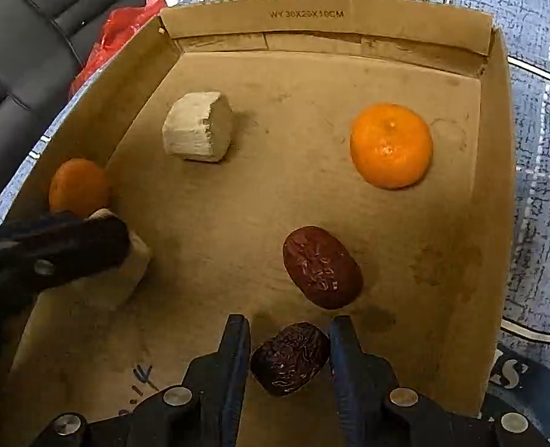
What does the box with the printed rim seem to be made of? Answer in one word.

Cardboard

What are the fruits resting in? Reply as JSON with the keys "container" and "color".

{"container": "open cardboard box", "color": "brown"}

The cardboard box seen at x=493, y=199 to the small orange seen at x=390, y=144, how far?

About 0.043 m.

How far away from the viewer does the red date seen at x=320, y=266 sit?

About 0.122 m.

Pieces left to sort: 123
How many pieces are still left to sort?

There are 123 pieces left to sort.

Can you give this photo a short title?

Gripper reaching for dried fruit

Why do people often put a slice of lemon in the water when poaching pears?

The lemon's acid helps keep the pears from turning brown and adds a fresh flavor.

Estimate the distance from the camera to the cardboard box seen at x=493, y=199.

About 0.111 m.

